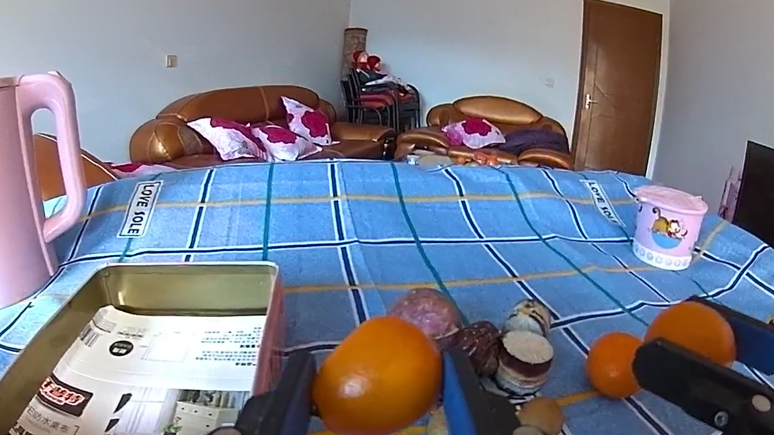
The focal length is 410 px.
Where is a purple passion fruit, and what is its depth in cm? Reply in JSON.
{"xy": [423, 309], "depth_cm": 24.7}
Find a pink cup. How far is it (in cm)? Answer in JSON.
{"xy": [667, 227], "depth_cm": 39.5}
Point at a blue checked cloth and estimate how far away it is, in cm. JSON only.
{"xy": [389, 227], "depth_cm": 43.8}
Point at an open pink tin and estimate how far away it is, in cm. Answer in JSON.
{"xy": [146, 361], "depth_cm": 23.8}
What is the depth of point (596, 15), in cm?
322.5
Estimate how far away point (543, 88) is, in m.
3.711
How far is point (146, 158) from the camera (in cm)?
210.5
